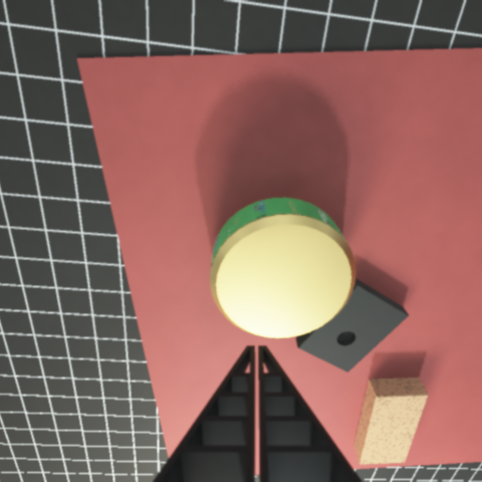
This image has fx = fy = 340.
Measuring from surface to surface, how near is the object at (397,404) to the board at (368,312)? ~2.9 cm
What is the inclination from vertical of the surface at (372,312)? ~90°
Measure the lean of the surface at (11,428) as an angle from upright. ~90°
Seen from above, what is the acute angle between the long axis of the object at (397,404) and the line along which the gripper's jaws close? ~89°
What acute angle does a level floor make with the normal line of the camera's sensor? ~63°
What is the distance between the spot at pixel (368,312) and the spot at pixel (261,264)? ~9.8 cm
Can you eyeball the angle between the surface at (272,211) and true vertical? ~1°
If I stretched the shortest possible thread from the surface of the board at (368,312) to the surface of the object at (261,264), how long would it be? ~1.1 cm
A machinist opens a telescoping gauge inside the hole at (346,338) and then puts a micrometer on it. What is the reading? ~1.4 cm
